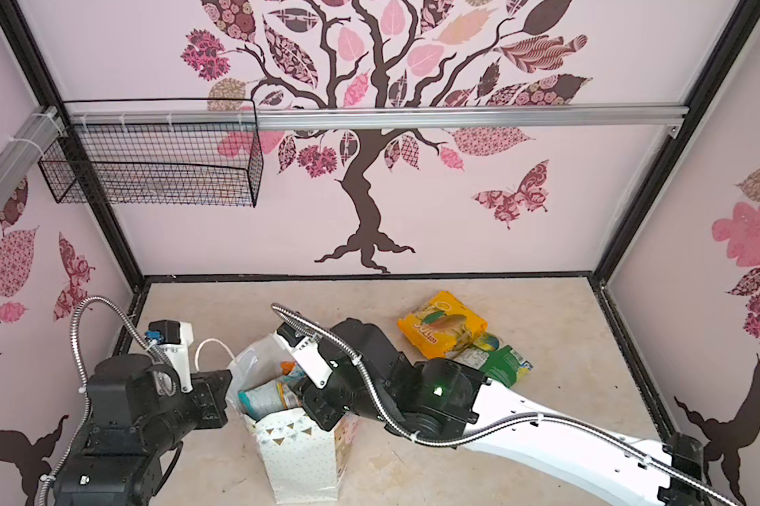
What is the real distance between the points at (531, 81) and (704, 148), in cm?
36.6
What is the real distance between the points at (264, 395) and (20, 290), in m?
0.46
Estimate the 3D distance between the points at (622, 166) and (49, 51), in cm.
115.0
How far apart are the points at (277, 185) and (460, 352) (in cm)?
54.3
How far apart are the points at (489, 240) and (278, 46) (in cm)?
65.0
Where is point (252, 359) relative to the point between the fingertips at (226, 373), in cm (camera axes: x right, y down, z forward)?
2.1, -1.5, 8.9
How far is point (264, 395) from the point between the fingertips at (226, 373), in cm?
9.9
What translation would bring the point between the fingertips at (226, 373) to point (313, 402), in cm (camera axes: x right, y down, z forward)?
13.5, 2.4, -11.0
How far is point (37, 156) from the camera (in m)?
0.82
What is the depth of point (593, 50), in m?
0.88
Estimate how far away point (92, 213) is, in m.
1.06
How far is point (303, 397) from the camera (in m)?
0.59
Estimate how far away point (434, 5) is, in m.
0.81
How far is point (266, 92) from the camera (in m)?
0.92
